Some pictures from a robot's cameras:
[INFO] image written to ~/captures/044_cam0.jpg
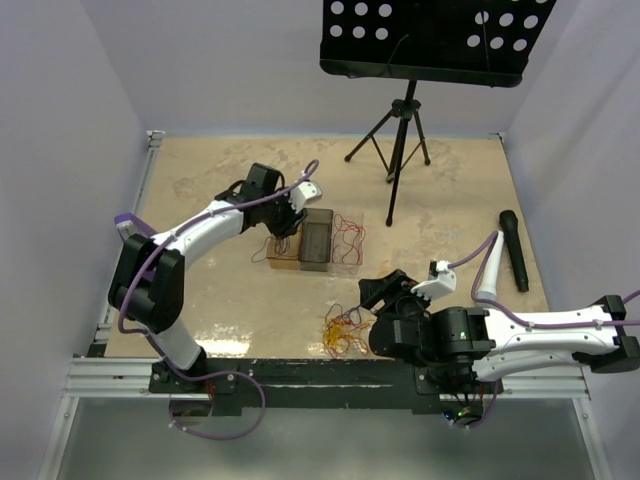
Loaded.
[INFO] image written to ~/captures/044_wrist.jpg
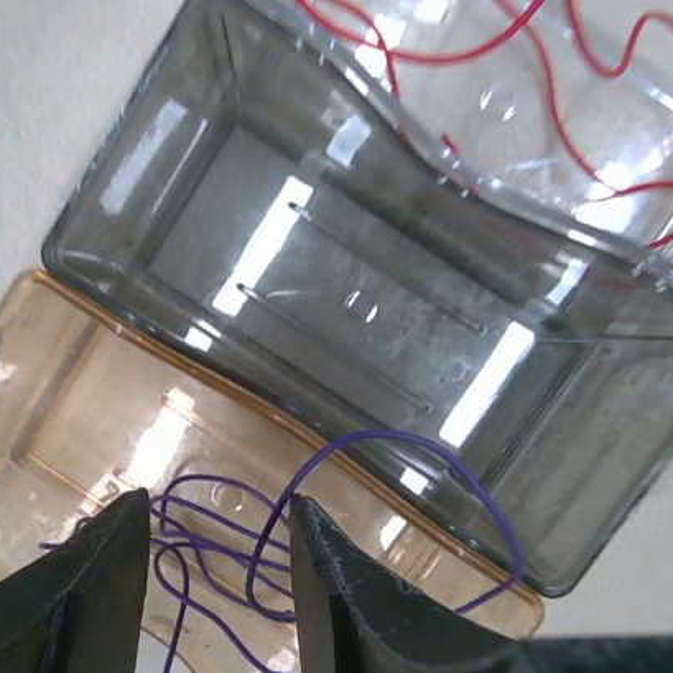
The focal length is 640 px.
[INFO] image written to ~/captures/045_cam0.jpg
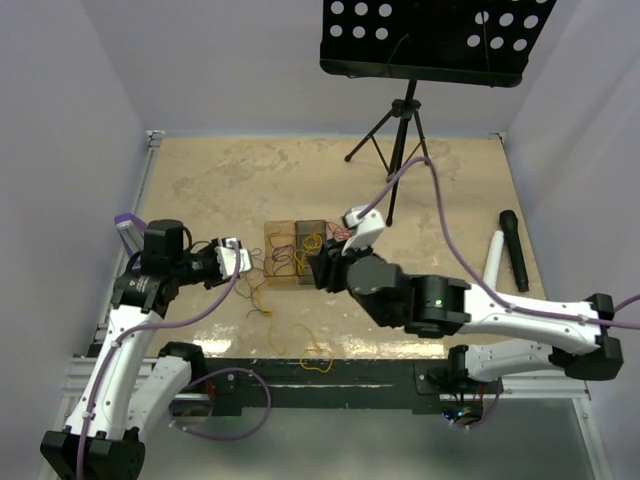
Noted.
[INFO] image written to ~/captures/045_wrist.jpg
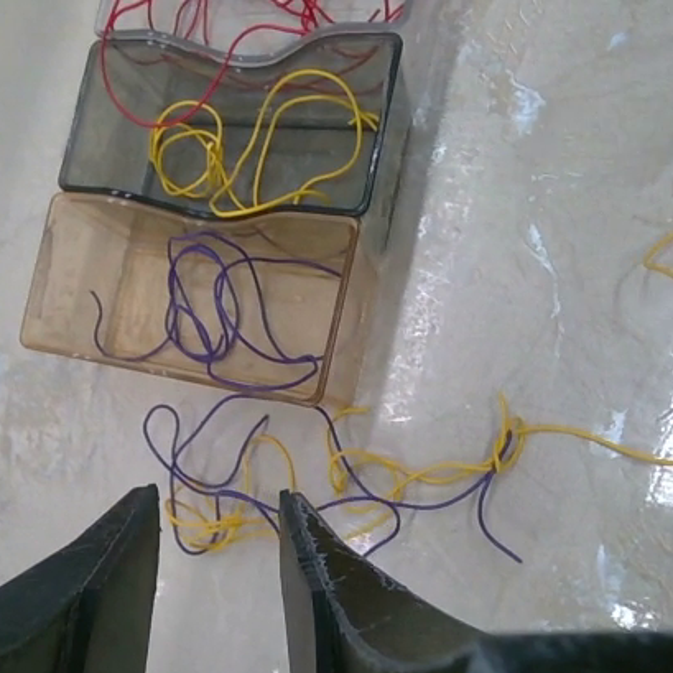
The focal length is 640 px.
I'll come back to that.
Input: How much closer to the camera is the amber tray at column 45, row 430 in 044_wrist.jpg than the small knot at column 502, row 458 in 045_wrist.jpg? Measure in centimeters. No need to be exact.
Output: 6
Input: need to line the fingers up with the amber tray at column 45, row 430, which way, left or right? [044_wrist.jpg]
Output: left
